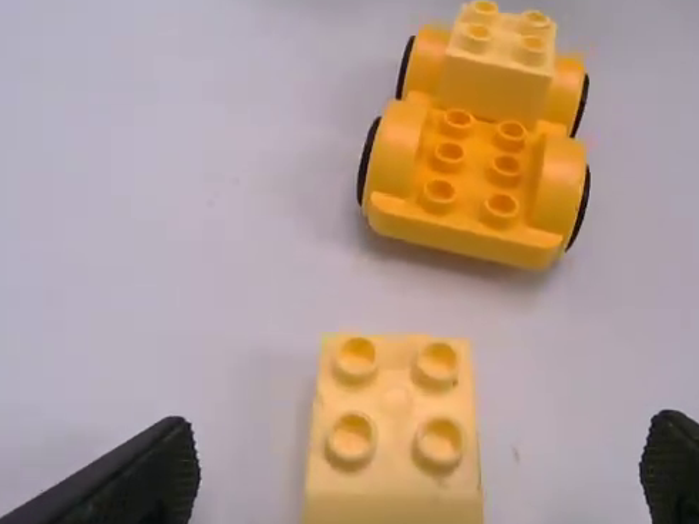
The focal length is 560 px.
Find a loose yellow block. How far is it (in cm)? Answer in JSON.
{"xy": [390, 470], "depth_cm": 10.1}
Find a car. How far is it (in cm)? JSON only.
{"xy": [471, 191], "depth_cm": 15.1}
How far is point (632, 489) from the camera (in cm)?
12.5
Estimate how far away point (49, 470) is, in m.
0.11
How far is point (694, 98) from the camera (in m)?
0.24
